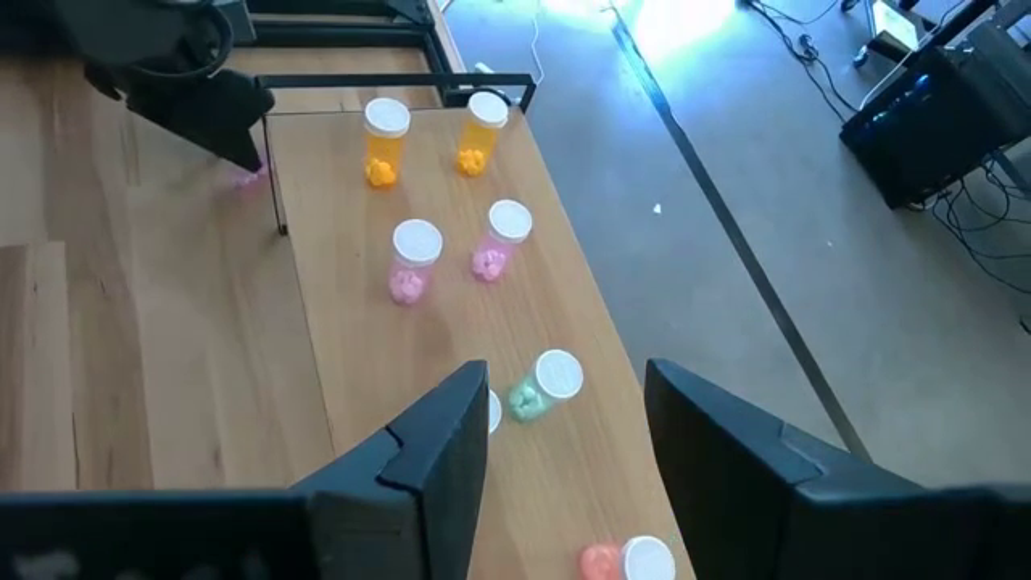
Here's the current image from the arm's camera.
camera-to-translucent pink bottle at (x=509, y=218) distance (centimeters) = 31
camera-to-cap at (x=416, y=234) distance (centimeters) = 28
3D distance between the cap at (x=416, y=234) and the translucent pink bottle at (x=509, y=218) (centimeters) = 6
